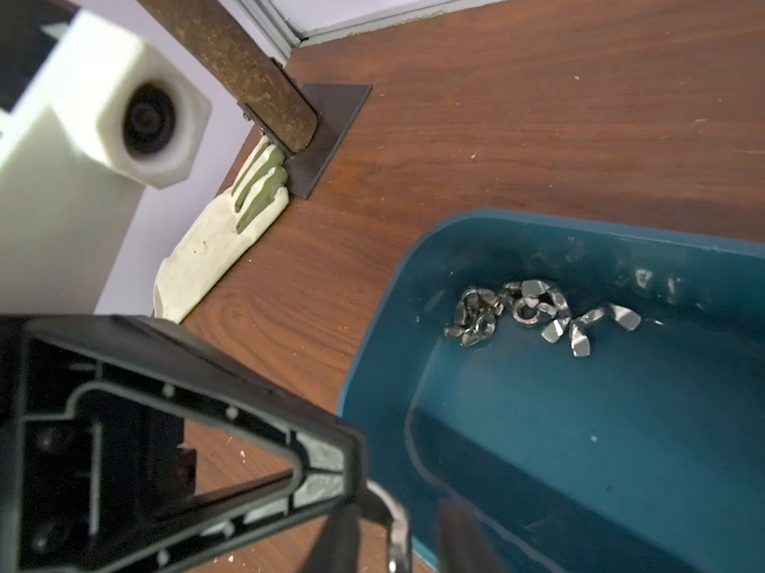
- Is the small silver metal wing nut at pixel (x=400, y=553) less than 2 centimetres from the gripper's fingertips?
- yes
